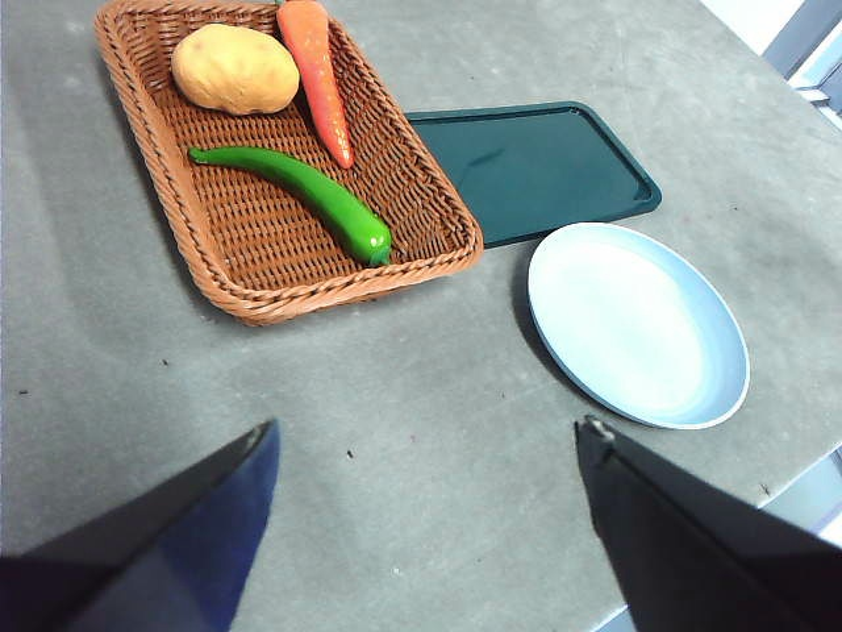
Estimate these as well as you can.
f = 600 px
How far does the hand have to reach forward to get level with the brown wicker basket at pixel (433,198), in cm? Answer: Roughly 32.9 cm ahead of the tips.
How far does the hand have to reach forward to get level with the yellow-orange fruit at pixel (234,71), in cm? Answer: Roughly 35.8 cm ahead of the tips.
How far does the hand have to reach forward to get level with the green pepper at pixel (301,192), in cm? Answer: Roughly 32.1 cm ahead of the tips.
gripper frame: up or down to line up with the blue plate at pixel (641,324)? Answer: In the tool frame, pointing straight at the blue plate at pixel (641,324) requires the gripper to move down.
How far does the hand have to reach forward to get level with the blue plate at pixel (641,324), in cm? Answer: Roughly 36.6 cm ahead of the tips.
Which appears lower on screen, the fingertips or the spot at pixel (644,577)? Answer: In the picture, the spot at pixel (644,577) appears lower than the fingertips.
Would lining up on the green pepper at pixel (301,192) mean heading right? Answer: no
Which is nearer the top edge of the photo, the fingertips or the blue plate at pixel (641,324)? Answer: The blue plate at pixel (641,324) is nearer the top of the photo than the fingertips.
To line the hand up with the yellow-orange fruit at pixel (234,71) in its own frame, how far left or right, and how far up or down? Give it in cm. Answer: Shift 14.2 cm to the left and 8.6 cm up.
